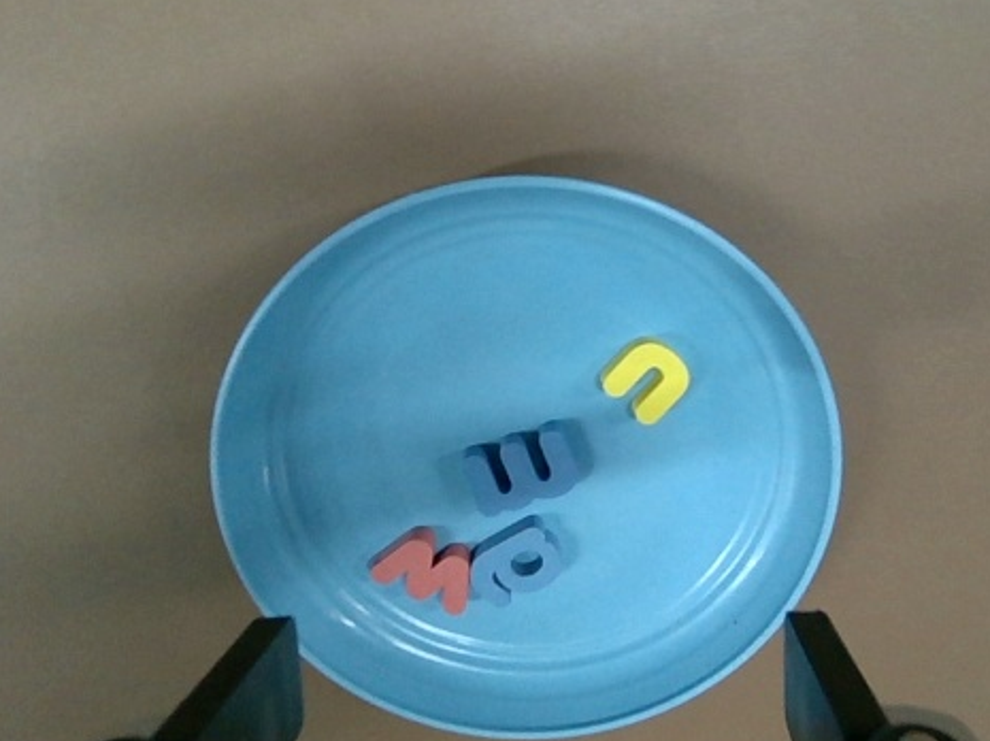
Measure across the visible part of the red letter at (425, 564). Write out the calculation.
Physical size ≈ 3.1 cm
Endpoints: (388, 548), (470, 584)
Size in pixels = √((470 − 388)² + (584 − 548)²) = 90 px
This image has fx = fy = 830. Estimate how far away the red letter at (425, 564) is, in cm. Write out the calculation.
Depth = focal length × physical size / size in pixels = 830 × 3.1 / 90 = 28.6 cm
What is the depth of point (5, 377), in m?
0.265
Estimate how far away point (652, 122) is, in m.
0.249
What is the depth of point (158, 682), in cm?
30.3
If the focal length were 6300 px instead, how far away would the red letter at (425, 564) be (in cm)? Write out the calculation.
Depth = focal length × physical size / size in pixels = 6300 × 3.1 / 90 = 217.0 cm
